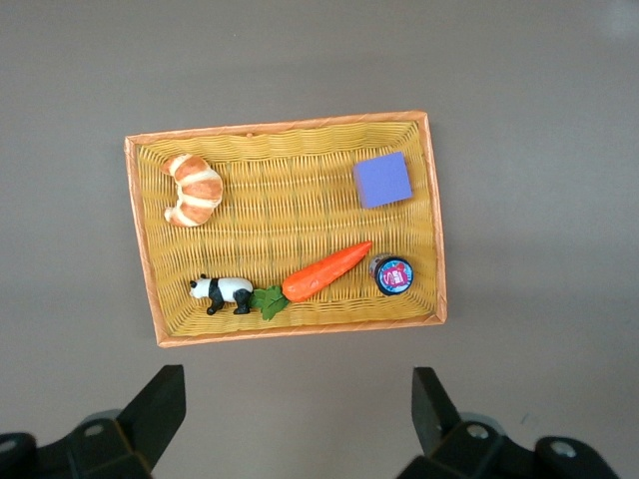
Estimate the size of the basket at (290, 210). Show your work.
Actual span ~ 39.7 cm
Edges: (138, 242), (439, 215)
Apparent span = sqrt((439 - 138)**2 + (242 - 215)**2) = 302 px
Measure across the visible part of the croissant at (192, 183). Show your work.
Actual span ~ 9.7 cm
Edges: (190, 154), (195, 226)
Apparent span = sqrt((195 - 190)**2 + (226 - 154)**2) = 72 px
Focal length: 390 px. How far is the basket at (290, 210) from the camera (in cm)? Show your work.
Distance from the camera = focal length * actual span / apparent span = 390 * 39.7 / 302 = 51.3 cm
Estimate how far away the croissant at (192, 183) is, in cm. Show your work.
Distance from the camera = focal length * actual span / apparent span = 390 * 9.7 / 72 = 52.5 cm
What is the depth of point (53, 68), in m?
0.55
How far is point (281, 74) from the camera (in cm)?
54.9
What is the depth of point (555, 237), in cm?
57.1
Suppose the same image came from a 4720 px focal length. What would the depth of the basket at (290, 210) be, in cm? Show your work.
Distance from the camera = focal length * actual span / apparent span = 4720 * 39.7 / 302 = 620.5 cm
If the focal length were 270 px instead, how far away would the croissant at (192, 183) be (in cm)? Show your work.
Distance from the camera = focal length * actual span / apparent span = 270 * 9.7 / 72 = 36.4 cm
